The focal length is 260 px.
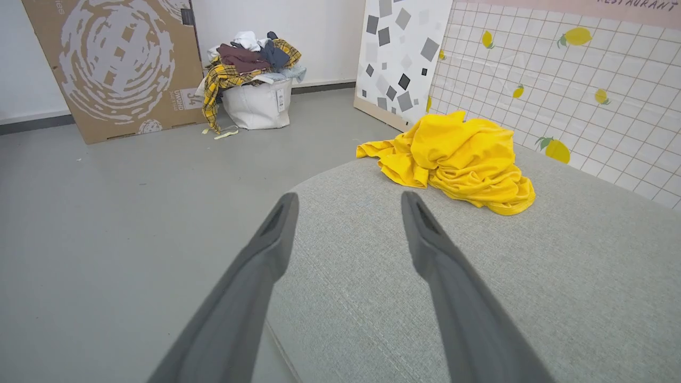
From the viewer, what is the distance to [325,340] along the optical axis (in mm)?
222

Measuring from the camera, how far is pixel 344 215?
32.8 centimetres

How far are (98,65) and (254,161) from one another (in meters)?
0.69

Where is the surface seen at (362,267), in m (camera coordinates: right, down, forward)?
(0.023, 0.089, 0.268)

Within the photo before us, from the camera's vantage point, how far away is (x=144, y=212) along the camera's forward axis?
2.663ft

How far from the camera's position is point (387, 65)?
1345 mm

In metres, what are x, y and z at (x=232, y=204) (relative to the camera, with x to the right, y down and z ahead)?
(-0.362, 0.079, 0.876)

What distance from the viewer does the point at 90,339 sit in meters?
0.50

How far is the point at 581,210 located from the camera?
33.5 centimetres

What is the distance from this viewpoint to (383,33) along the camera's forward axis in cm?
130.0

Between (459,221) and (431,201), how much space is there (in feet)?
0.14

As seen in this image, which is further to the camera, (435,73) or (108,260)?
(435,73)

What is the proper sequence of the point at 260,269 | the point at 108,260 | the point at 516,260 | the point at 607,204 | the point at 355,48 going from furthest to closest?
1. the point at 355,48
2. the point at 108,260
3. the point at 607,204
4. the point at 516,260
5. the point at 260,269

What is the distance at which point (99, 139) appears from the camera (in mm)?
1109

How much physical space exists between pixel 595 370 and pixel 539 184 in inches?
10.51

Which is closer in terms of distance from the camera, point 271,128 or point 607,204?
point 607,204

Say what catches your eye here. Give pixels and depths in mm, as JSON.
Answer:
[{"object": "leaning cardboard sheet", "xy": [111, 64], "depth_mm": 986}, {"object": "white basket", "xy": [255, 100], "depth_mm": 1216}]

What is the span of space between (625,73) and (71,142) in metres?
2.09
